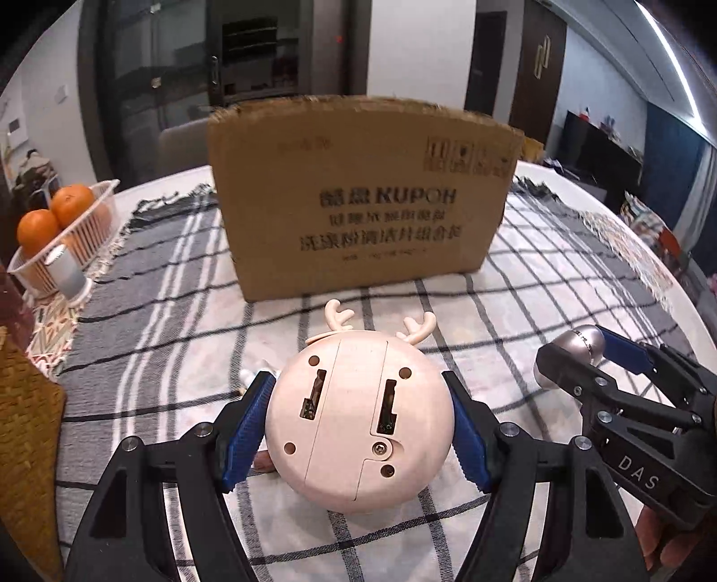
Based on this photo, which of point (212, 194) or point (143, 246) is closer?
point (143, 246)

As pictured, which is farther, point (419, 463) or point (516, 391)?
point (516, 391)

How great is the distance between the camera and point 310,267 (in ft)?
0.68

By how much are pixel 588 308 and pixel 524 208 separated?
0.24 metres

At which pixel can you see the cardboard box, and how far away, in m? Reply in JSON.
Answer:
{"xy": [359, 202], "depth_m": 0.177}

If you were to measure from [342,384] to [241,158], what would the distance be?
0.443ft

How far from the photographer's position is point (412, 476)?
75 millimetres

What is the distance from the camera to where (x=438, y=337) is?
0.695 feet

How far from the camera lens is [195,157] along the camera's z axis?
0.50m

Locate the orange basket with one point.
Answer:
(67,242)

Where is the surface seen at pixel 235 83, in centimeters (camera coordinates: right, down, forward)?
(-144.0, -265.3, 227.5)

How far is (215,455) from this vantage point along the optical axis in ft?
0.22

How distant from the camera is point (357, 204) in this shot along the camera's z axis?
0.582ft

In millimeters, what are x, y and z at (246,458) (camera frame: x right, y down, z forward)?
(-36, 51, 76)

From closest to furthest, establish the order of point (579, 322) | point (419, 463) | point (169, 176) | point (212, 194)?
point (419, 463), point (579, 322), point (212, 194), point (169, 176)

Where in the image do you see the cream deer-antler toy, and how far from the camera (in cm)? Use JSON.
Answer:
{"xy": [359, 421], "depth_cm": 8.5}

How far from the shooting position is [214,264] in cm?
26.2

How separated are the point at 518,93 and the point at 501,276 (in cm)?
284.5

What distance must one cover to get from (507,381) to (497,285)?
112 millimetres

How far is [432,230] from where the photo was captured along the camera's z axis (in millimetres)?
209
